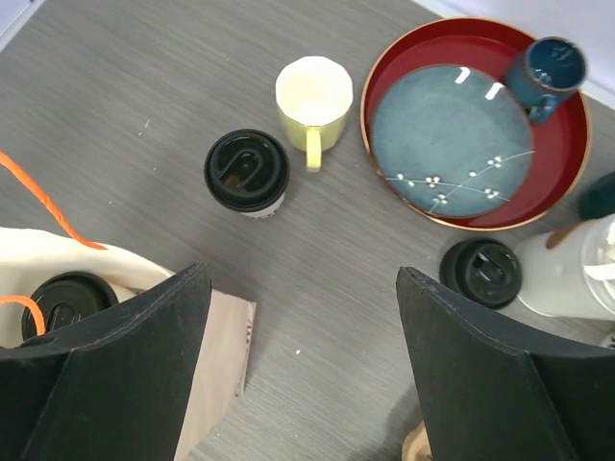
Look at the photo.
the red tray at (424, 43) depth value (m) = 0.528
the table at (144, 85) depth value (m) = 0.526
the blue-grey plate at (447, 134) depth value (m) = 0.498
the dark blue cup at (553, 64) depth value (m) = 0.486
the pale yellow mug at (313, 95) depth value (m) = 0.402
point (500, 193) depth value (m) = 0.472
point (258, 127) observed depth (m) = 0.515
